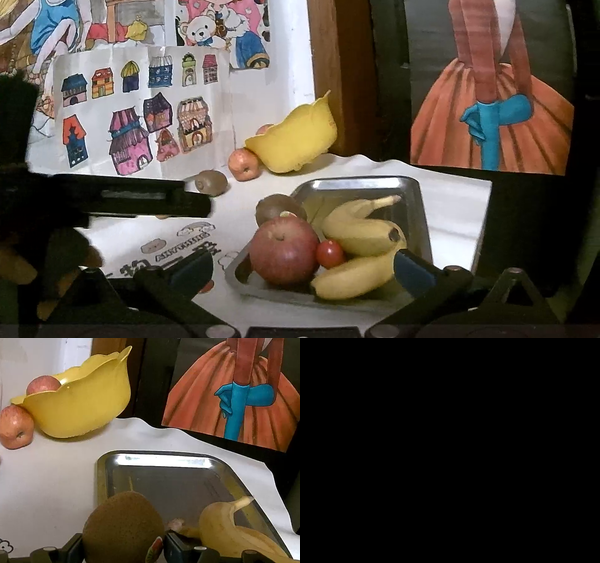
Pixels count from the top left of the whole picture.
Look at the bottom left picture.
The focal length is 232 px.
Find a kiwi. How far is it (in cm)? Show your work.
Pixel: (123, 536)
Edges: (86, 521), (148, 549)
Apparent span = √((148 - 86)² + (549 - 521)²) = 68 px
Real span ≈ 4.1 cm
Distance from the camera = focal length · real span / apparent span = 232 · 4.1 / 68 = 14.0 cm
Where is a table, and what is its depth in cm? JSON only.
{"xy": [48, 484], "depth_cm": 27.7}
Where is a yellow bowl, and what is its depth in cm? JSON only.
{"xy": [85, 406], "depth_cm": 31.0}
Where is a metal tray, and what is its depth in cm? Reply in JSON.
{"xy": [185, 465], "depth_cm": 35.2}
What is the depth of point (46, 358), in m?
0.419
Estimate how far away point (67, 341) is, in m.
0.461
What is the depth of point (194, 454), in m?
0.361
